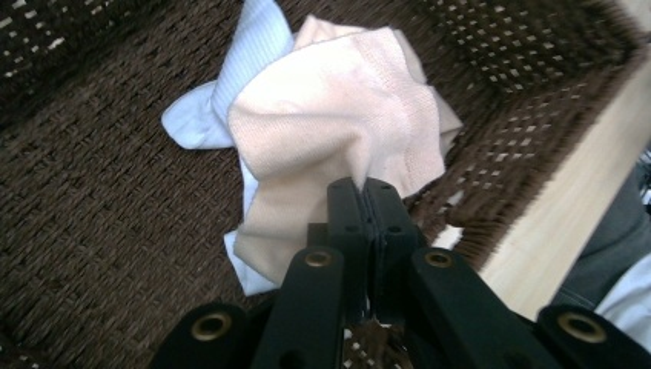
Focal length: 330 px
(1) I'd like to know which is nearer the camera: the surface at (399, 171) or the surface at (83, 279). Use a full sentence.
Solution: Comparing the surface at (399, 171) with the surface at (83, 279), the nearer to the camera is the surface at (399, 171).
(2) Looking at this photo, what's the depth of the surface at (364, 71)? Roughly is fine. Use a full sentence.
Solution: From where the picture was taken, the surface at (364, 71) is about 14 cm away.
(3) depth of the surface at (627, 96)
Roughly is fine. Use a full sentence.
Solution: From the viewpoint of this photo, the surface at (627, 96) is 36 cm away.
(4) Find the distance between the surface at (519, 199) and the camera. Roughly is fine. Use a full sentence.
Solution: The surface at (519, 199) appears at a camera distance of 18 cm.
